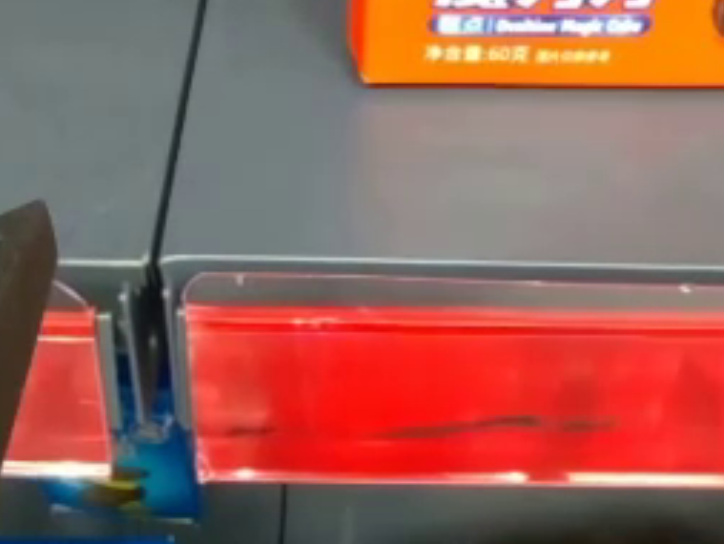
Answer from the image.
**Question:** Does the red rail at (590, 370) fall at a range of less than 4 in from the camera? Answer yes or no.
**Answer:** no

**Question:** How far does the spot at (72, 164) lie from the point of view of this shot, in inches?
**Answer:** about 8.5 in

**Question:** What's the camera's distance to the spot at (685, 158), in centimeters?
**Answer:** about 22.1 cm

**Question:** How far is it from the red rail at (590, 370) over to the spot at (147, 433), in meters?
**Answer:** about 0.101 m

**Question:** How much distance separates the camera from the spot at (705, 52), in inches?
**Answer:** about 8.9 in

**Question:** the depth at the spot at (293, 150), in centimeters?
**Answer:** about 22.0 cm

